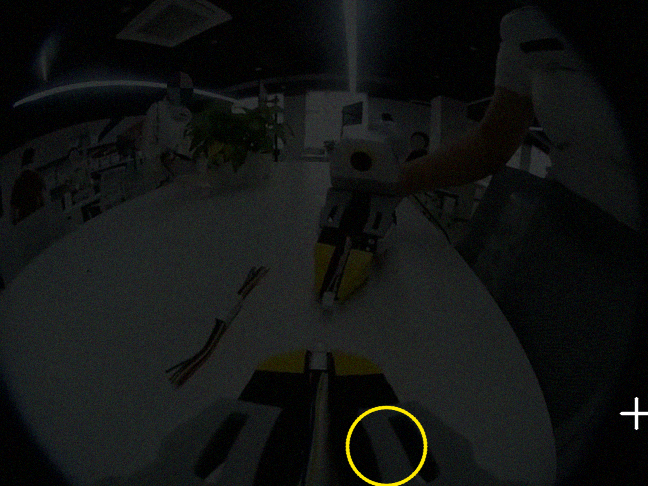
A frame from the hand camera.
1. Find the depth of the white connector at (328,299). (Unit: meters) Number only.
0.174
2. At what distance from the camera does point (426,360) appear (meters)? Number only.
0.131
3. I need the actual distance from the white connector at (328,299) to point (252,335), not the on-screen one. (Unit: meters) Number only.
0.068
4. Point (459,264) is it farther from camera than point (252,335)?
yes
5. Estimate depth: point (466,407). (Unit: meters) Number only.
0.089
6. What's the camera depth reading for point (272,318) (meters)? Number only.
0.172
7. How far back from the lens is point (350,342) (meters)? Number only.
0.152
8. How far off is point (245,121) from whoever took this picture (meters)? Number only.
0.545
